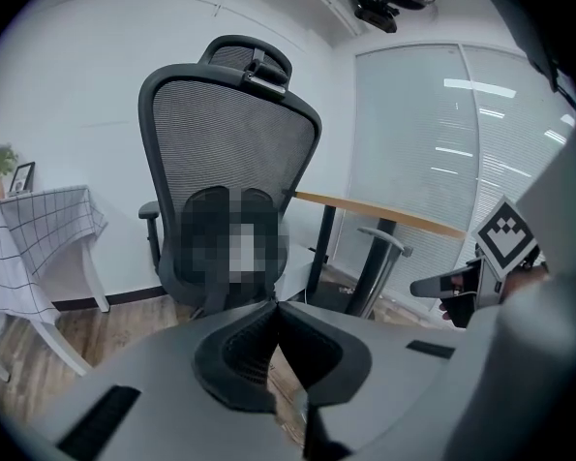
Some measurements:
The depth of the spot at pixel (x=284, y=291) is 901 mm.
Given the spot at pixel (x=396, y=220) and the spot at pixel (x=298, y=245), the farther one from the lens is the spot at pixel (x=298, y=245).
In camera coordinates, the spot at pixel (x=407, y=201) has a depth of 994 mm.
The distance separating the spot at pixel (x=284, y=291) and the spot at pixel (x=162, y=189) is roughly 845 mm.
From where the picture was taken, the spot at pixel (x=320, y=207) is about 1472 mm away.
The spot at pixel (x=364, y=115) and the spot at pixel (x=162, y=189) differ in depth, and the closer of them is the spot at pixel (x=162, y=189).
